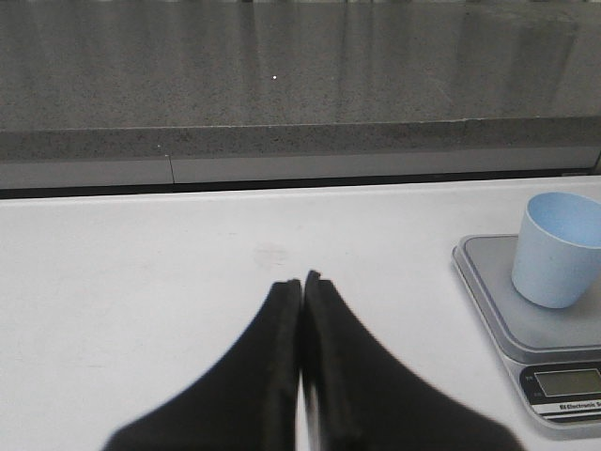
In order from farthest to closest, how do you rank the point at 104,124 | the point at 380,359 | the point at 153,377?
1. the point at 104,124
2. the point at 153,377
3. the point at 380,359

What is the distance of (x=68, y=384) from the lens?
1.248ft

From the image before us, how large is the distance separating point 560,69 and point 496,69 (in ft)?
0.341

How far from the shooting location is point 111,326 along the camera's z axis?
16.90 inches

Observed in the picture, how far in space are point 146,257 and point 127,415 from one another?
182 mm

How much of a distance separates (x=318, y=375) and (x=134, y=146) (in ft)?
1.723

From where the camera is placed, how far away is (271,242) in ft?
1.739

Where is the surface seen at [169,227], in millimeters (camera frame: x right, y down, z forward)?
(-156, 27, 547)

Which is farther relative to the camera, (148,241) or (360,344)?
(148,241)

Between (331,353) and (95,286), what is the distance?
1.468 feet

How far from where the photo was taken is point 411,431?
5.9 centimetres

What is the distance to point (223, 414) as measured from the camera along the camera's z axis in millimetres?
62

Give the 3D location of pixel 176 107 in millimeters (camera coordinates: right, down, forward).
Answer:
(-160, -124, 591)

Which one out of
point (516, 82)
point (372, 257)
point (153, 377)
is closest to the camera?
point (153, 377)

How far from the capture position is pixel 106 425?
35.4cm

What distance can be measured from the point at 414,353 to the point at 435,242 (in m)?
0.162

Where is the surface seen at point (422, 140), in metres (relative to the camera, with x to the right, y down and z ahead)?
(0.153, -0.081, 0.585)

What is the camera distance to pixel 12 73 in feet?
2.206

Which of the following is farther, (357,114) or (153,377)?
(357,114)

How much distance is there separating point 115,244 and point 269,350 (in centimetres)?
48.3

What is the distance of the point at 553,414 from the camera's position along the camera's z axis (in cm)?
35.0

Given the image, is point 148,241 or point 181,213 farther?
point 181,213

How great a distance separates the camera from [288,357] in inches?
3.28
